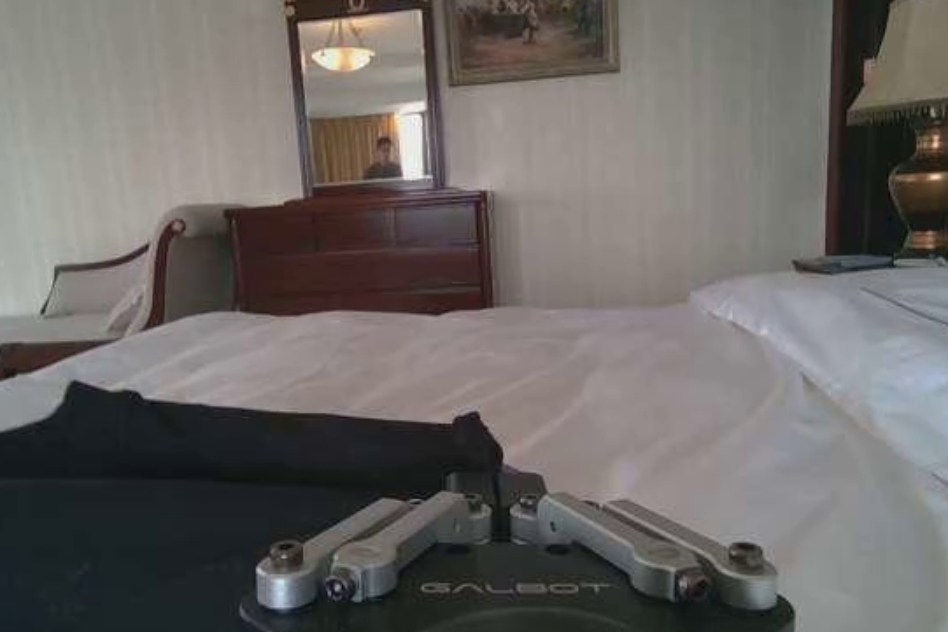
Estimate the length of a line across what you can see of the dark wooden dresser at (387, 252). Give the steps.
Physical span ≈ 114.0 cm
Edges: (236, 255), (490, 250)
Span in pixels = √((490 − 236)² + (255 − 250)²) = 254 px
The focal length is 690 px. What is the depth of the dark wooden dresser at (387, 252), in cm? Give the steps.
Depth = focal length × physical span / span in pixels = 690 × 114.0 / 254 = 309.7 cm
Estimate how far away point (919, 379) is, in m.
0.664
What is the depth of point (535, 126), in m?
3.304
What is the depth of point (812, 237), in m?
3.257
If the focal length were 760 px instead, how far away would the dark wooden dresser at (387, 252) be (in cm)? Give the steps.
Depth = focal length × physical span / span in pixels = 760 × 114.0 / 254 = 341.1 cm
